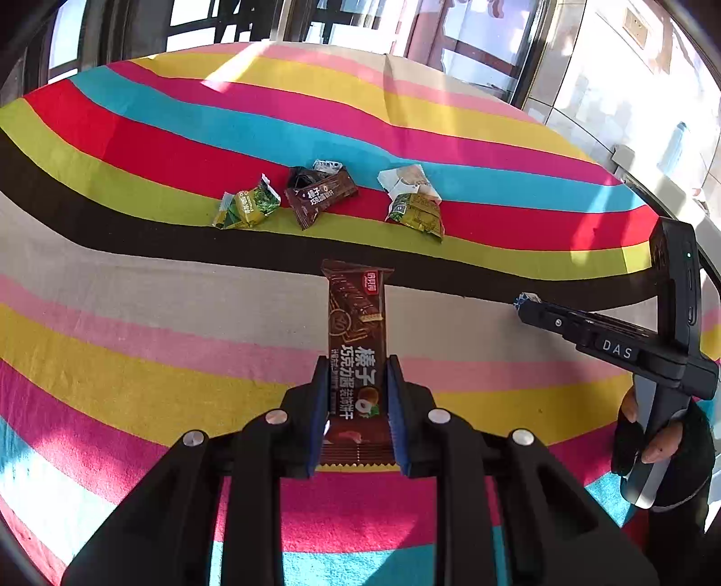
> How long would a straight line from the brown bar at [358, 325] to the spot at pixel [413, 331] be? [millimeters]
Around 70 mm.
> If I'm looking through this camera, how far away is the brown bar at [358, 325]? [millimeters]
The brown bar at [358, 325] sits about 121 mm away.
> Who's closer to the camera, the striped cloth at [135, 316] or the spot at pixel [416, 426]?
The spot at pixel [416, 426] is closer to the camera.
